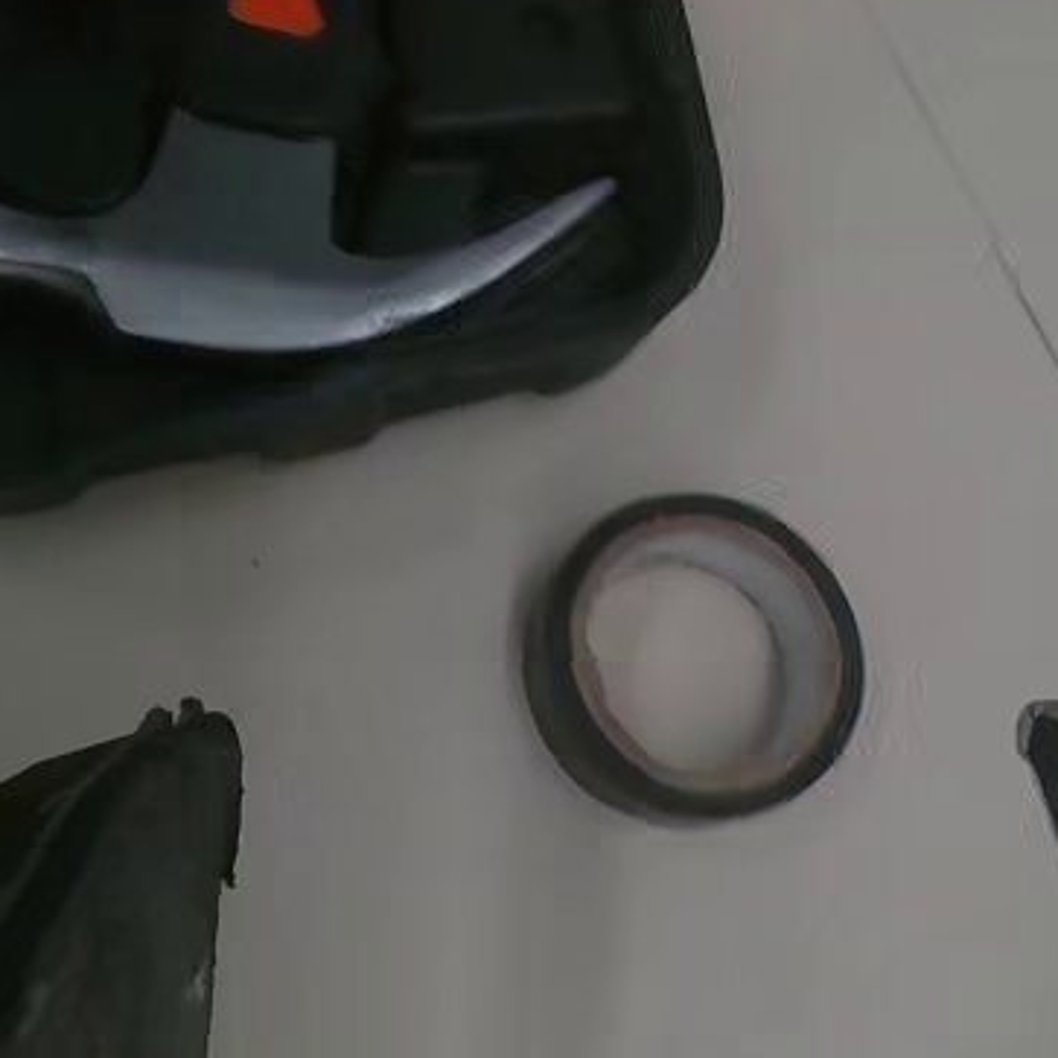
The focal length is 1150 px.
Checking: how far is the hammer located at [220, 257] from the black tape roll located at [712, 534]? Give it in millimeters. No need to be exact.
92
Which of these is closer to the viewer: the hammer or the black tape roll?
hammer
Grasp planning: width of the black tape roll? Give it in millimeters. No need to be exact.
59
